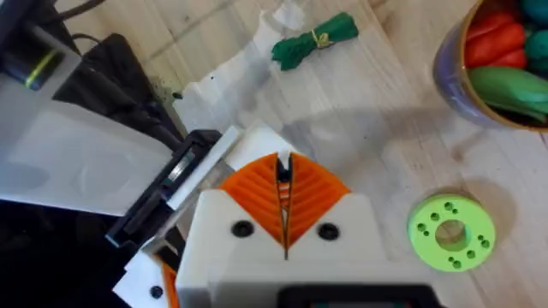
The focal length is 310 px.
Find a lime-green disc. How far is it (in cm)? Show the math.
Pixel: (457, 255)
Endpoints: (451, 194), (451, 271)
Span in the image = 271 - 194 = 77 px
Real span ≈ 9.0 cm
Distance = focal length * real span / span in the image = 310 * 9.0 / 77 = 36.2 cm
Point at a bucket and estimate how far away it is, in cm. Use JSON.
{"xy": [451, 79], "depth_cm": 29.2}
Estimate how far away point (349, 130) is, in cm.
38.1
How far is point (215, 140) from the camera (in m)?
0.222
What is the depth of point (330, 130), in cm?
38.5
